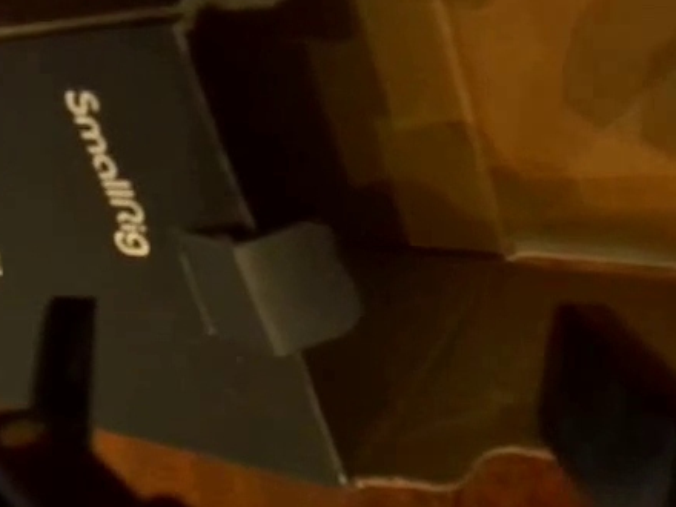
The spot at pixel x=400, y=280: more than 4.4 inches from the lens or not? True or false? True.
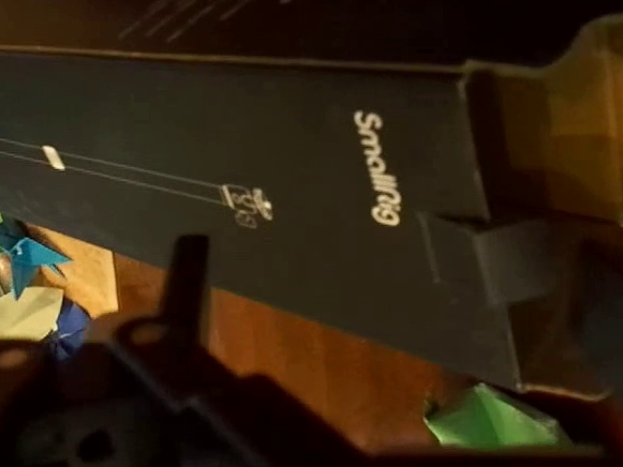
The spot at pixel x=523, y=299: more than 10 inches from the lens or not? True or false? False.
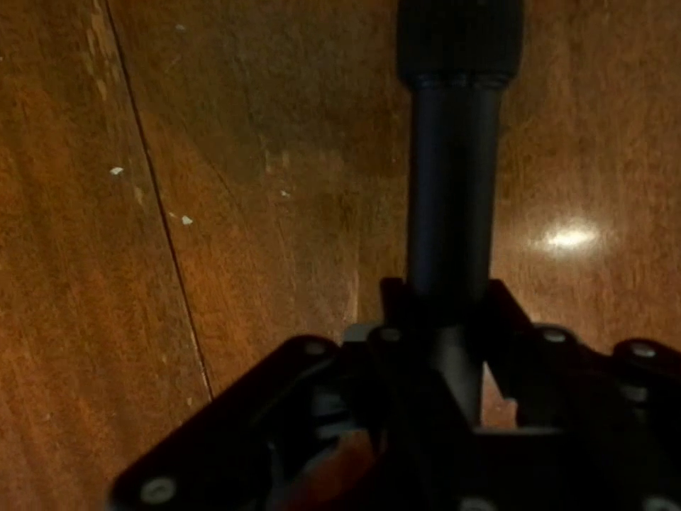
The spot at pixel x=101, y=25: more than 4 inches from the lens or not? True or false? True.
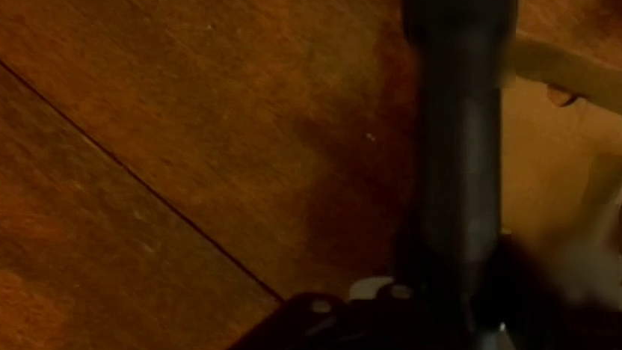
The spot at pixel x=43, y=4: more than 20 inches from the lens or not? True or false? False.
